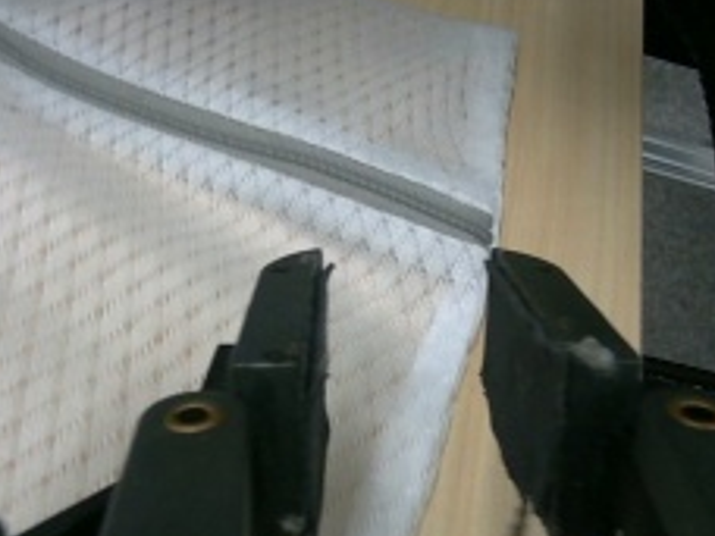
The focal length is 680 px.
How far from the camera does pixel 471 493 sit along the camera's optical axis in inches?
5.51

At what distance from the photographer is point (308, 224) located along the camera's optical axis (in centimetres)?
16.7

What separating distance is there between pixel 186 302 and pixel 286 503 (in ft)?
0.272

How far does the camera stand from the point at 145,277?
152 millimetres

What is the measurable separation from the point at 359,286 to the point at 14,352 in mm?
75

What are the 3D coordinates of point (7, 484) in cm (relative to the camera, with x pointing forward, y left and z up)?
(12.4, 6.4, -4.0)

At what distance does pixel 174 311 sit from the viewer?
149mm

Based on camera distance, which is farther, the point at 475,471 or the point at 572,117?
the point at 572,117

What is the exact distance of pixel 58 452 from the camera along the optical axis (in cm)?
12.9

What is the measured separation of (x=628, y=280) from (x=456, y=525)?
81 mm

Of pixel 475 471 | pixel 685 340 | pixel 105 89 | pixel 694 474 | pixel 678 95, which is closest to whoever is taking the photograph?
pixel 694 474

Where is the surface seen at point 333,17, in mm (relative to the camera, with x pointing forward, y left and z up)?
(207, 7, 77)

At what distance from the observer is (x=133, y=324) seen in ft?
0.477

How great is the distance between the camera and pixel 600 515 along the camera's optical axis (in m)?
0.078

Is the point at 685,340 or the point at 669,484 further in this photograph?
the point at 685,340

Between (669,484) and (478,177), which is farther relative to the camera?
(478,177)

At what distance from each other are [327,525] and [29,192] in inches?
4.00

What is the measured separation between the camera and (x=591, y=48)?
22.6cm

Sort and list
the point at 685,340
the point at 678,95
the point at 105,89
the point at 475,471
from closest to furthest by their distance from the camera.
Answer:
the point at 475,471 < the point at 105,89 < the point at 685,340 < the point at 678,95

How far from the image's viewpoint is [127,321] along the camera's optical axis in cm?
14.6

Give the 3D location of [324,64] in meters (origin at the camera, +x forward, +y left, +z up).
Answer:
(0.195, 0.010, 0.059)

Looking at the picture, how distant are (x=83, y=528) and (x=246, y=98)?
13.6 centimetres
